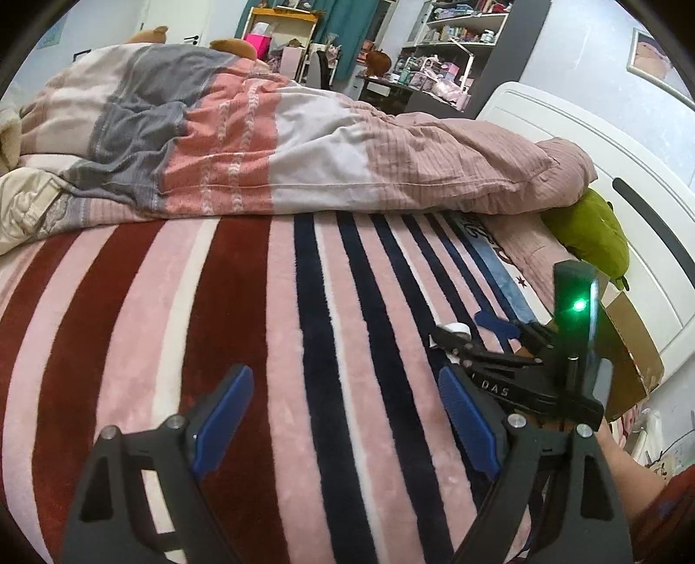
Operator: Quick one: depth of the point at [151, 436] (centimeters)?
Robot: 5.8 cm
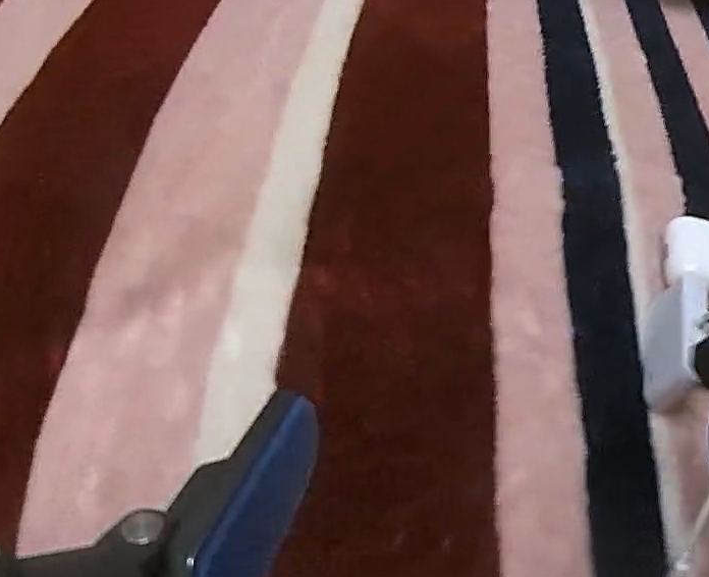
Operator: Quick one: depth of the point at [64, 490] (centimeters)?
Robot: 17.7 cm
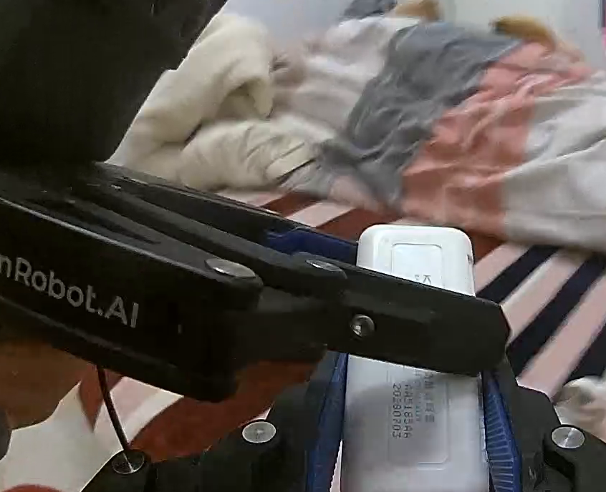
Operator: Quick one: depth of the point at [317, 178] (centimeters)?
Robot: 70.8 cm
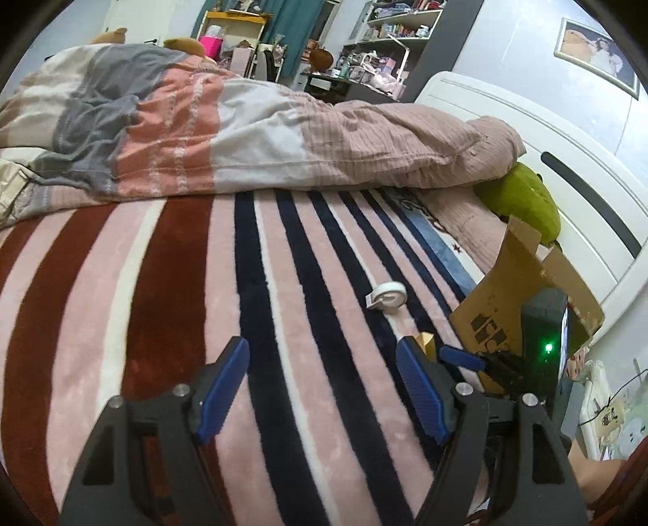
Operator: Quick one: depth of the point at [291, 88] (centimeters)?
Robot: 211.3 cm
